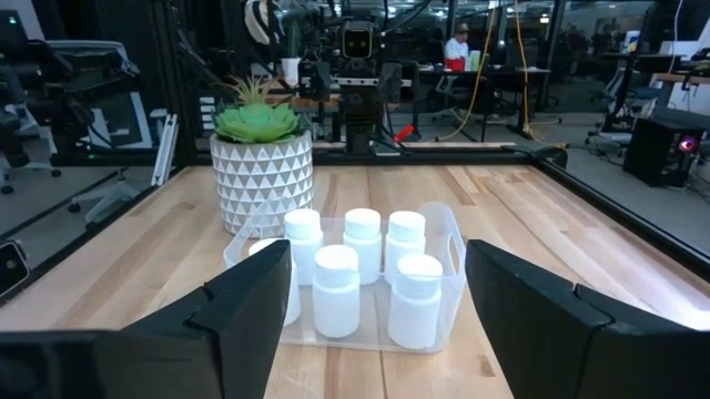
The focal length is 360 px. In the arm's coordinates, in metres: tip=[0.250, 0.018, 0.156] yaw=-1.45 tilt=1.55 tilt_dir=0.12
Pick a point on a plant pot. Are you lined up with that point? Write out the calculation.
Plant pot: at (262, 171)
Spot straight below the gripper: below the picture
Offset right in the picture ≈ -0.123 m
Offset up in the picture ≈ 0.319 m
Picture right, in the arm's axes = (cos(yaw), sin(yaw)) = (cos(-1.45), sin(-1.45)) = (0.121, -0.993)
Picture up, in the arm's axes = (-sin(yaw), cos(yaw)) = (0.993, 0.121)
Move = offset right × picture right + offset up × picture up = -0.123 × (0.121, -0.993) + 0.319 × (0.993, 0.121) = (0.302, 0.161) m
Goal = tip + move = (0.250, 0.018) + (0.302, 0.161) = (0.552, 0.179) m
Distance to move = √(0.302² + 0.161²) = 0.342 m
Lined up (within 0.02 m)? 0.342 ≥ 0.02, so no
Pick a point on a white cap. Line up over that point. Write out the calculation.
White cap: at (363, 217)
Spot straight below the gripper: below the picture
Offset right in the picture ≈ -0.006 m
Offset up in the picture ≈ 0.219 m
Picture right, in the arm's axes = (cos(yaw), sin(yaw)) = (cos(-1.45), sin(-1.45)) = (0.121, -0.993)
Picture up, in the arm's axes = (-sin(yaw), cos(yaw)) = (0.993, 0.121)
Move = offset right × picture right + offset up × picture up = -0.006 × (0.121, -0.993) + 0.219 × (0.993, 0.121) = (0.217, 0.032) m
Goal = tip + move = (0.250, 0.018) + (0.217, 0.032) = (0.467, 0.050) m
Distance to move = √(0.217² + 0.032²) = 0.219 m
Lined up before moving (within 0.02 m)? 0.219 ≥ 0.02, so no
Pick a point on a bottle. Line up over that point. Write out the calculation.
Bottle: at (336, 276)
Spot straight below the gripper: below the picture
Offset right in the picture ≈ -0.026 m
Offset up in the picture ≈ 0.126 m
Picture right, in the arm's axes = (cos(yaw), sin(yaw)) = (cos(-1.45), sin(-1.45)) = (0.121, -0.993)
Picture up, in the arm's axes = (-sin(yaw), cos(yaw)) = (0.993, 0.121)
Move = offset right × picture right + offset up × picture up = -0.026 × (0.121, -0.993) + 0.126 × (0.993, 0.121) = (0.122, 0.041) m
Goal = tip + move = (0.250, 0.018) + (0.122, 0.041) = (0.372, 0.059) m
Distance to move = √(0.122² + 0.041²) = 0.129 m
Lined up before moving (within 0.02 m)? 0.129 ≥ 0.02, so no
